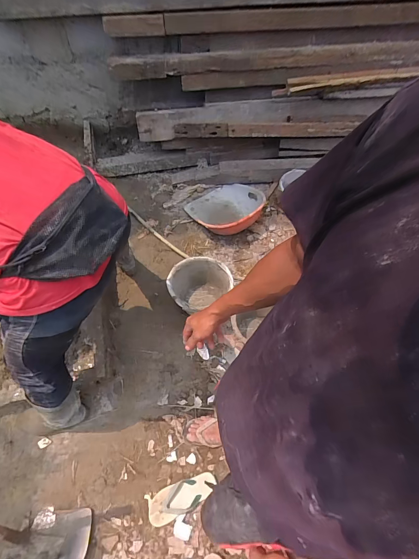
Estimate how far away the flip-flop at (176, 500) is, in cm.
116.2
